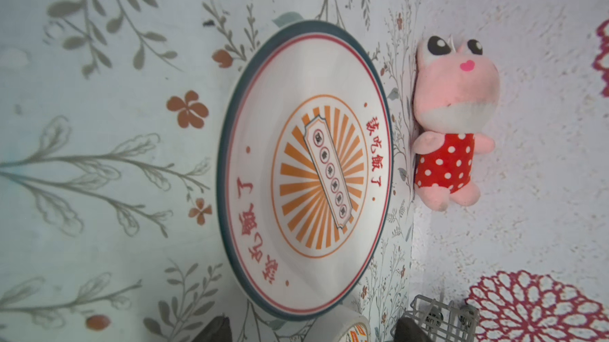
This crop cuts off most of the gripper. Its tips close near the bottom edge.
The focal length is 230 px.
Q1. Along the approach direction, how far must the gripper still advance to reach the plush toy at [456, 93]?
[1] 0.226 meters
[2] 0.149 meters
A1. [1]

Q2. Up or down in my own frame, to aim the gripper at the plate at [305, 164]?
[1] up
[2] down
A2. [1]

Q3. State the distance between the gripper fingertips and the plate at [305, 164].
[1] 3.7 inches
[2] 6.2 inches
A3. [1]

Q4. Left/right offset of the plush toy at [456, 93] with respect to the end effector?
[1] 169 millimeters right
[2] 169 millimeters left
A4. [1]

